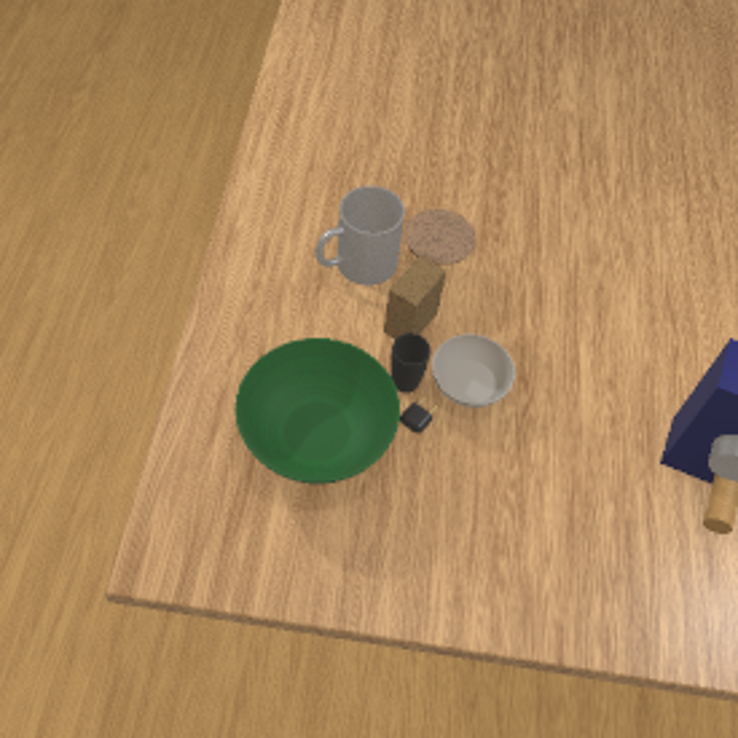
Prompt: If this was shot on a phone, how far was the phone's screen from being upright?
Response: About 58 deg.

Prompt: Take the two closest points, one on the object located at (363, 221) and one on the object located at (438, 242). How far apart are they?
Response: About 2.1 cm.

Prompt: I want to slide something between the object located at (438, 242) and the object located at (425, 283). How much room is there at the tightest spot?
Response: About 6.8 cm.

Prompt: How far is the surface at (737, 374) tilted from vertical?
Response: About 89 deg.

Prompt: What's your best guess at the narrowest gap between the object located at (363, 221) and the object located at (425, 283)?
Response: About 4.4 cm.

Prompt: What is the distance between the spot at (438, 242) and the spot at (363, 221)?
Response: About 11.1 cm.

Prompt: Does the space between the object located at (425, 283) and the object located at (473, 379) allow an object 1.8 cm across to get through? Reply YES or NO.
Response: YES.

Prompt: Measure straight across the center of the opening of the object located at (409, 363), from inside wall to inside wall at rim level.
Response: About 4.2 cm.

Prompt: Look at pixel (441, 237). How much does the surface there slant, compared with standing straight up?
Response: About 90 deg.

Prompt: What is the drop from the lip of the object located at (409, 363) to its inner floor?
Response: About 7.0 cm.

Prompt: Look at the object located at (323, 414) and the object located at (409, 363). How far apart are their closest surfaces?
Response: About 1.5 cm.

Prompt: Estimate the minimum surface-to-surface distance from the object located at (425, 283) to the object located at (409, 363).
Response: About 2.7 cm.

